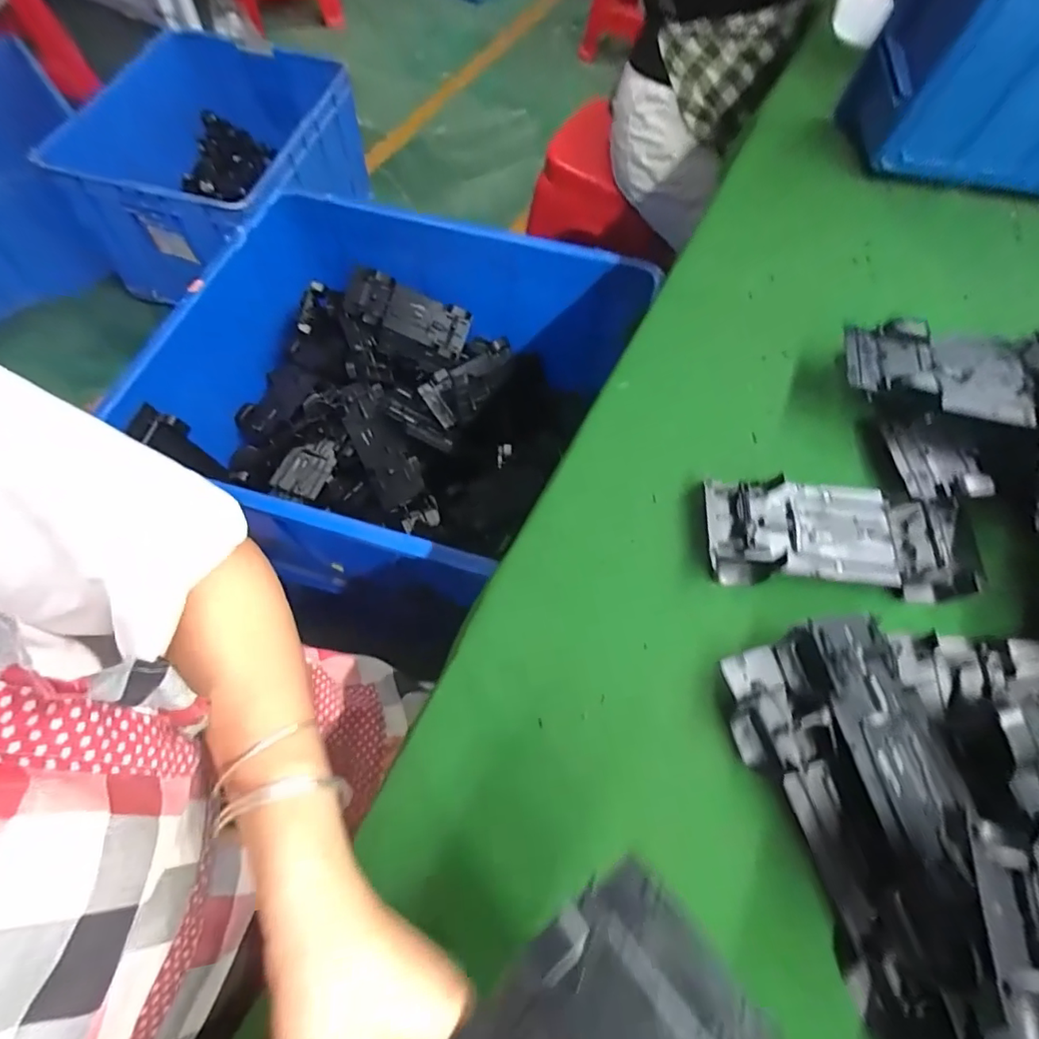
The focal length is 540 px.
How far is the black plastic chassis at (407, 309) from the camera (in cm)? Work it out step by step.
Endpoints: (344, 291), (465, 345)
True span ≈ 21.0 cm
Span in the image = sqrt((465 - 344)^2 + (345 - 291)^2) = 133 px
Depth = focal length * true span / span in the image = 540 * 21.0 / 133 = 85.3 cm
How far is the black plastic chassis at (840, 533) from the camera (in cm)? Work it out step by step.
Endpoints: (705, 527), (978, 553)
True span ≈ 18.6 cm
Span in the image = sqrt((978 - 705)^2 + (553 - 527)^2) = 274 px
Depth = focal length * true span / span in the image = 540 * 18.6 / 274 = 36.7 cm
